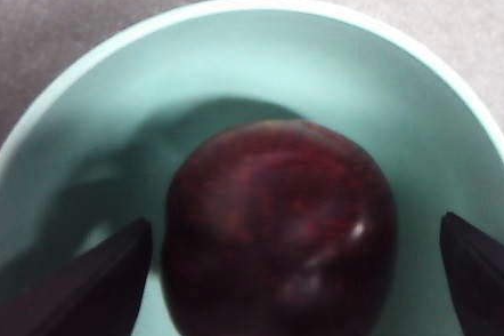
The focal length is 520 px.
Q1. tool tip to the dark maroon plum seen at (281, 247), distance please
No need to be exact.
A1. 19mm.

